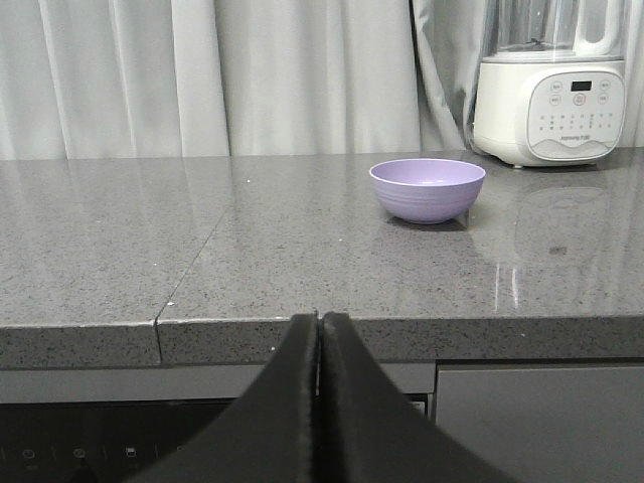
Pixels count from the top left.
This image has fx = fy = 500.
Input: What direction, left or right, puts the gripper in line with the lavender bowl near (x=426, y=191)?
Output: Pretty sure it's right.
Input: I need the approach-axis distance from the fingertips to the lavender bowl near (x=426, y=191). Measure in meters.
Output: About 0.415 m.
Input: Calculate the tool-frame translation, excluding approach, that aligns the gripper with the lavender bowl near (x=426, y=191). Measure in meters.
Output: Move 0.116 m right and 0.089 m down.
